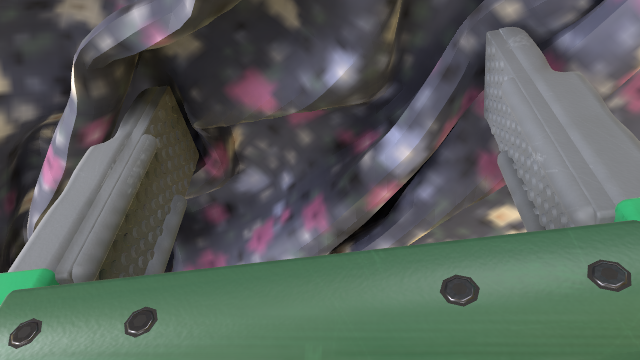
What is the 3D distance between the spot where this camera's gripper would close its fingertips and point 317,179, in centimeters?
3.4

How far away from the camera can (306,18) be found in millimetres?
138

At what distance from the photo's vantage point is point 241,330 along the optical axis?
0.205 ft

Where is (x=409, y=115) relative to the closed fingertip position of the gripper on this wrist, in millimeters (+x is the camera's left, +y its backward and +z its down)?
(-24, 6, 6)

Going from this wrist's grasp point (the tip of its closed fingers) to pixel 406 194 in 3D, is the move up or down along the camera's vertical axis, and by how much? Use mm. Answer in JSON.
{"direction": "down", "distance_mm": 30}

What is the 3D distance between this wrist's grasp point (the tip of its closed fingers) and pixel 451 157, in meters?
0.04

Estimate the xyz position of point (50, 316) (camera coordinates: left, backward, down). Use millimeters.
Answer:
(40, -71, 20)

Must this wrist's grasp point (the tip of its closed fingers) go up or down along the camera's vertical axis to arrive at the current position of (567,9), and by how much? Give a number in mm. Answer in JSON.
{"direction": "up", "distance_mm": 20}

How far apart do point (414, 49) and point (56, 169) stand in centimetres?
11.4

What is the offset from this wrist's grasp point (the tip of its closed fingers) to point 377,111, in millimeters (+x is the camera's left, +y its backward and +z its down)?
(-17, -15, 2)

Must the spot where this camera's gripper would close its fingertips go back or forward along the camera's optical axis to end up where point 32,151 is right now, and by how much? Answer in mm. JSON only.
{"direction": "forward", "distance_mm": 26}

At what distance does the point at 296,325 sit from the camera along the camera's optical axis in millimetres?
61

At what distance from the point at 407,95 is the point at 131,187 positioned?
9.3cm

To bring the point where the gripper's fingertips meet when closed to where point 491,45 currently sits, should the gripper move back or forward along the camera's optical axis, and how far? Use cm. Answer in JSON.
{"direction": "back", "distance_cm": 1.9}

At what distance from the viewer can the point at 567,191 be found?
0.09 meters

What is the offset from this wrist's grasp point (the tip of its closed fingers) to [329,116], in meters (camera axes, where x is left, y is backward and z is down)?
(-0.001, -0.017, 0.003)

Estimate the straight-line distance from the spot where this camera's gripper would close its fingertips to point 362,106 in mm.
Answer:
17

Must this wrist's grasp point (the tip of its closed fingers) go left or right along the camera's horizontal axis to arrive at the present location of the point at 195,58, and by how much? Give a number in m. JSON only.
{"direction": "left", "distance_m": 0.042}

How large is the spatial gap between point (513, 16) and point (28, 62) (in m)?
0.15

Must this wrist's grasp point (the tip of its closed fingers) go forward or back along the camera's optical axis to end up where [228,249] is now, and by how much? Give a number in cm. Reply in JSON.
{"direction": "forward", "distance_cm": 3.4}
